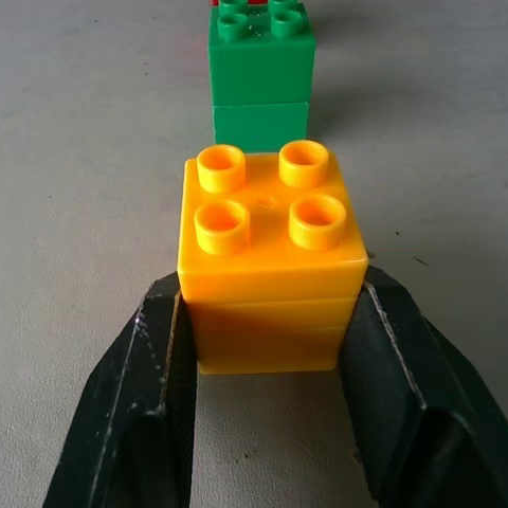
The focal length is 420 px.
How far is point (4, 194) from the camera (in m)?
0.143
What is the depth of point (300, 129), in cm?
14.2
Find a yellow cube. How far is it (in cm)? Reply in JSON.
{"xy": [268, 266], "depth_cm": 7.1}
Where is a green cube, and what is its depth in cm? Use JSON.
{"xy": [262, 69], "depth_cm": 12.9}
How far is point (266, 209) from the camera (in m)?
0.080
